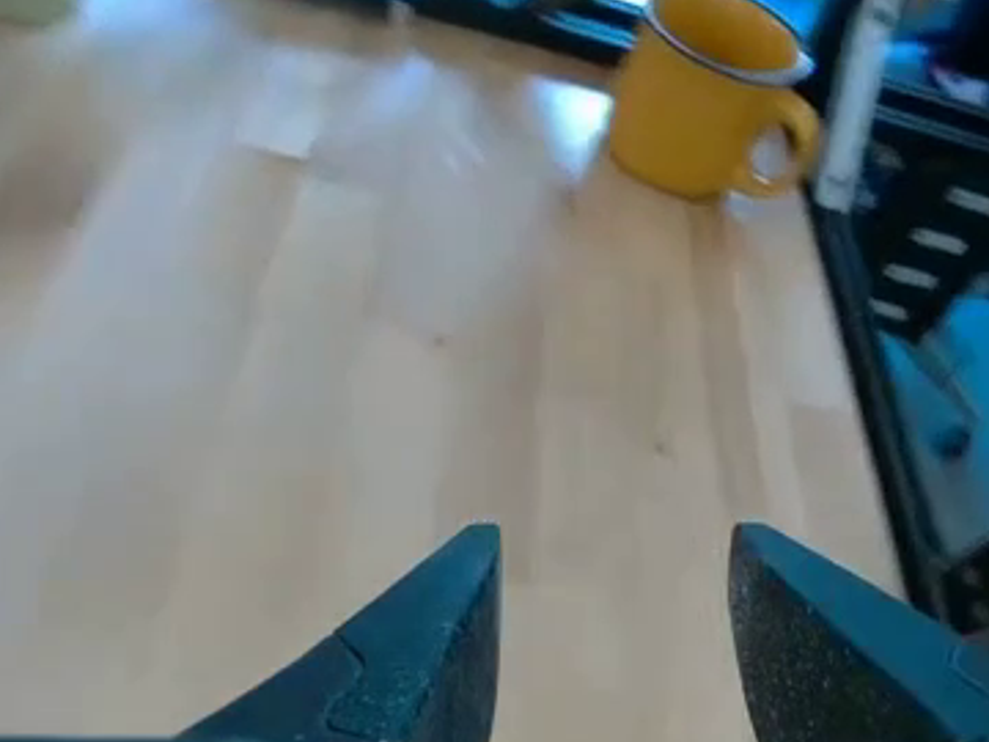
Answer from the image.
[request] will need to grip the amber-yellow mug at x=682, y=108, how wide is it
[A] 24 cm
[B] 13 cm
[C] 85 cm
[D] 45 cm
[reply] [B]
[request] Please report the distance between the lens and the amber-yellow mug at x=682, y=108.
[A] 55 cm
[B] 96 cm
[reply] [A]
